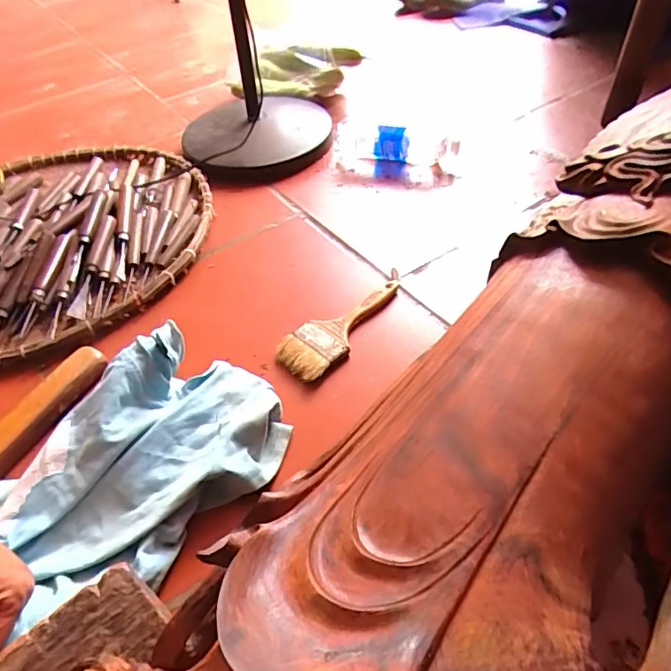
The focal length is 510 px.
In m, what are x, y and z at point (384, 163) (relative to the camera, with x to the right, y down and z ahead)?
(0.085, -0.301, 0.888)

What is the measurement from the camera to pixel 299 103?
0.981 meters

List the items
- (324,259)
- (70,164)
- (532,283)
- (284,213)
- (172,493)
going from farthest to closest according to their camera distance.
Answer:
(70,164) → (284,213) → (324,259) → (172,493) → (532,283)

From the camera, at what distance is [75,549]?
42.4 centimetres

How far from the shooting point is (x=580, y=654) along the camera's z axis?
215 mm

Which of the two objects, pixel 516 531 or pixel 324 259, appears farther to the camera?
pixel 324 259

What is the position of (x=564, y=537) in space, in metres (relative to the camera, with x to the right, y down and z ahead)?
(0.108, 0.095, 0.241)

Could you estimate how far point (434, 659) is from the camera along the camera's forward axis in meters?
0.204

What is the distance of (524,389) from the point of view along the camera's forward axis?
280mm

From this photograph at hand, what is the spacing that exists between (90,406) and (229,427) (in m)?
0.127

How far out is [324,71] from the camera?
1004 mm

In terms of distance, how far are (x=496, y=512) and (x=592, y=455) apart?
6.2 centimetres

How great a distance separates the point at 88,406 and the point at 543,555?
1.322 feet

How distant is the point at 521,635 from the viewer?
21.2 centimetres

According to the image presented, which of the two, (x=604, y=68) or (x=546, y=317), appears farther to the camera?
(x=604, y=68)

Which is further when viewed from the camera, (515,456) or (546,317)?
(546,317)

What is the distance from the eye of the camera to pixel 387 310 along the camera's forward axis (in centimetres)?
63.6

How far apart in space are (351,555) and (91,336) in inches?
20.03

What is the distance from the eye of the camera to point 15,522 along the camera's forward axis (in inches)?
16.74

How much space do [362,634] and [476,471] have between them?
0.304 ft

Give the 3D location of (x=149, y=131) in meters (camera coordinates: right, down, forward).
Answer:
(-0.382, -0.419, 1.043)

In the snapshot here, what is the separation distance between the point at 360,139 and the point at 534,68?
24.28 inches

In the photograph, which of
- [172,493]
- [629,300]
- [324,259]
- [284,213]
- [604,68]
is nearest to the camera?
[629,300]
